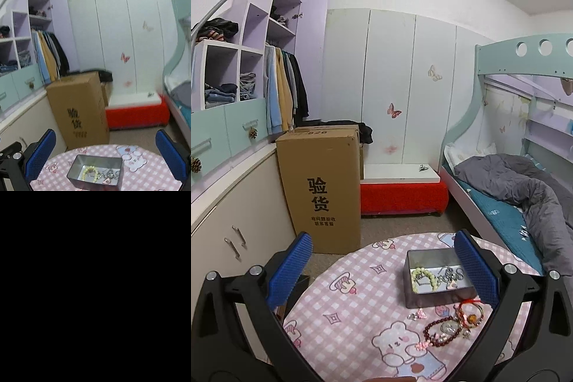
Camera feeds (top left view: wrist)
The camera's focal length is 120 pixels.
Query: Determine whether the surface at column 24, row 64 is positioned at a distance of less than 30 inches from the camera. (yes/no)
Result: No
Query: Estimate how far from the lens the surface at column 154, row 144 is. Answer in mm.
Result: About 1185 millimeters
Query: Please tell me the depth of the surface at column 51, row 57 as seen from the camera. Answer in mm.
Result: About 1201 millimeters
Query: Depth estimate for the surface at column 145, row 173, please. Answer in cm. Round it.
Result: About 30 centimeters
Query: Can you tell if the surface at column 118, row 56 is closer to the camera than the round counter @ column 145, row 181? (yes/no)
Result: No
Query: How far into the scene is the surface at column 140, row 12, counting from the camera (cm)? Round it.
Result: About 120 centimeters
